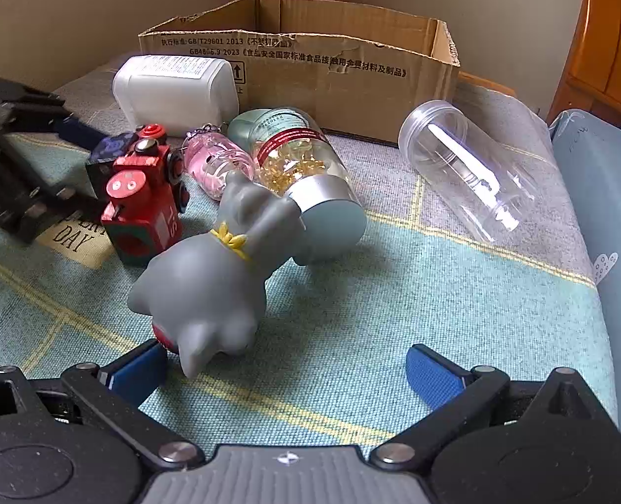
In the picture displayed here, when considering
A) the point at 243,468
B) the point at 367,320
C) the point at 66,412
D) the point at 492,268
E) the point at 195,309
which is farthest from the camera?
the point at 492,268

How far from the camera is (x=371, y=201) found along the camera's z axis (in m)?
0.229

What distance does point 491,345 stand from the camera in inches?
6.36

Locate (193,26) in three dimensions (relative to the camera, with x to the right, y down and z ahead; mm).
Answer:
(-113, -227, 307)

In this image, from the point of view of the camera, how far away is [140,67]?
22.4 cm

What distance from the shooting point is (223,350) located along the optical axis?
4.85 inches

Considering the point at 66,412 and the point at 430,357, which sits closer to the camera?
the point at 66,412

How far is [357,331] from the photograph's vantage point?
6.43 inches

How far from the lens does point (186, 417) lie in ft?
0.423

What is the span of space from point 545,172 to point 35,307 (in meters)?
0.395

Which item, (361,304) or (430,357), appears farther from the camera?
(361,304)

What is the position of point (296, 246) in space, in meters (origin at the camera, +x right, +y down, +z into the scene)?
(-0.005, -0.002, 0.144)

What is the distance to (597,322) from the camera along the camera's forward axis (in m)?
0.172

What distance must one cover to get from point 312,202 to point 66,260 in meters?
0.143

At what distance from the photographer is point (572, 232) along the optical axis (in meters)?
0.227

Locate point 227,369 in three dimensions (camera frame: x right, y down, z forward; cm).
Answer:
(-3.4, 4.9, 14.6)

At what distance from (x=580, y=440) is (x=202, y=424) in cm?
12.6

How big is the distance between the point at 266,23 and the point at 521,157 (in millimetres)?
364

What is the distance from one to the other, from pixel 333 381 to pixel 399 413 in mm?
31

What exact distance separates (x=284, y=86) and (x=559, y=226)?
230 millimetres

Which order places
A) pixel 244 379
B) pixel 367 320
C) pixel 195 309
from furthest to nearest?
1. pixel 367 320
2. pixel 244 379
3. pixel 195 309

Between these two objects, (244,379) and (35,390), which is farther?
(244,379)

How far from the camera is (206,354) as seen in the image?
0.117 m
